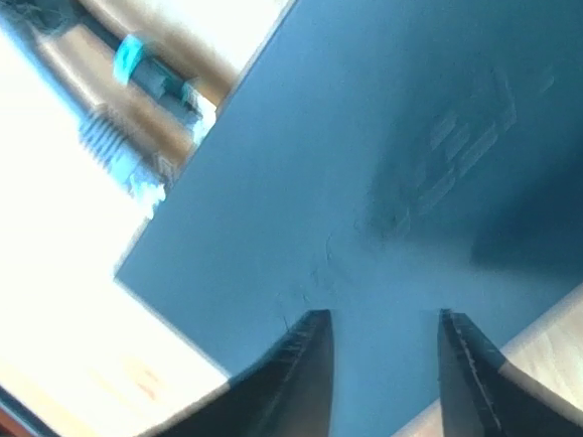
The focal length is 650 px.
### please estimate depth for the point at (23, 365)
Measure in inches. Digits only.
11.2

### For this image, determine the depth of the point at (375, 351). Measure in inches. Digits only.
7.2

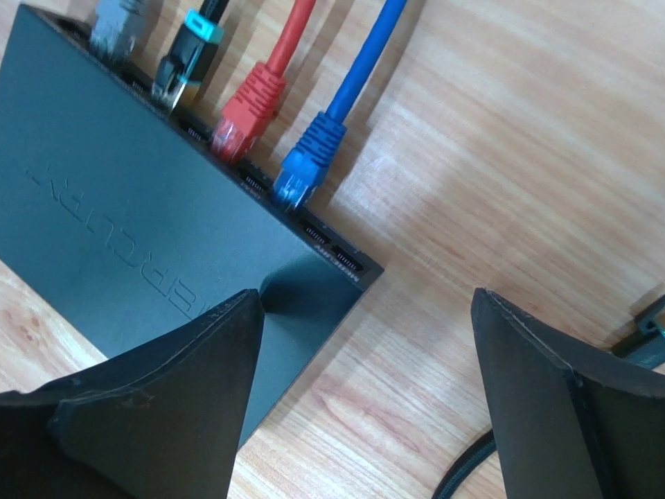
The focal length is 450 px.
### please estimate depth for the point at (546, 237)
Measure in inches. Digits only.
5.5

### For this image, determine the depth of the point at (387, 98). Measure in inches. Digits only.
5.9

